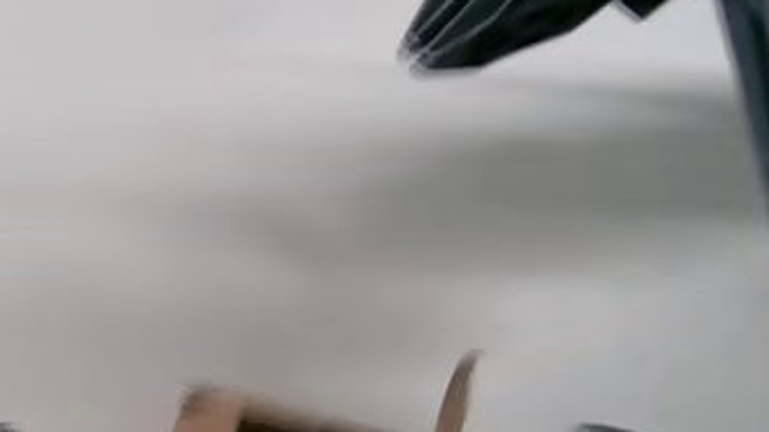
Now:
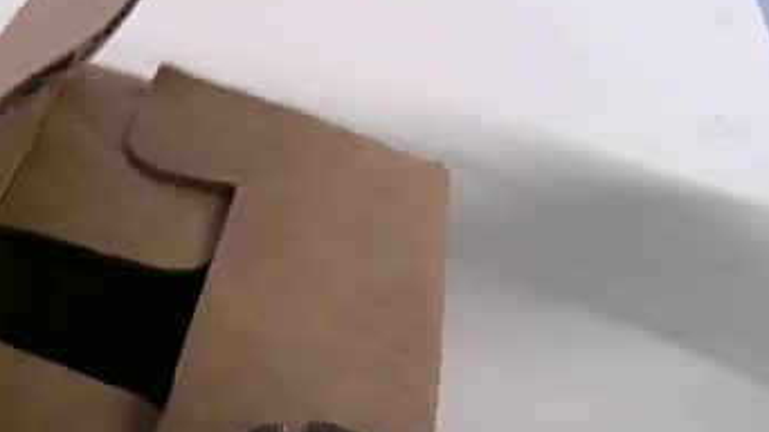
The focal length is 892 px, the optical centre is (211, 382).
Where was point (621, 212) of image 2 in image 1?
[576, 253]
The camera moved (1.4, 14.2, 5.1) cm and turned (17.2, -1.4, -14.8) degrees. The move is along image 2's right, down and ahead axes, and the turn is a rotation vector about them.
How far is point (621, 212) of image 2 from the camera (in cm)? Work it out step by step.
Match in image 1: (576, 253)
Lens distortion: small
Corrected for the turn = (576, 253) rotated by (-17.2, 1.4, 14.8) degrees = (595, 624)
Shift in y = 624 − 212 = 412 px
Pixels from centre = 624 − 382 = 242 px
Depth = (focal length × move down − pixels from centre × move ahead) / shift = (892 × 14.2 − 242 × 5.1) / 412 = (12666.4 − 1234.2) / 412 = 11432.2 / 412 = 27.7 cm
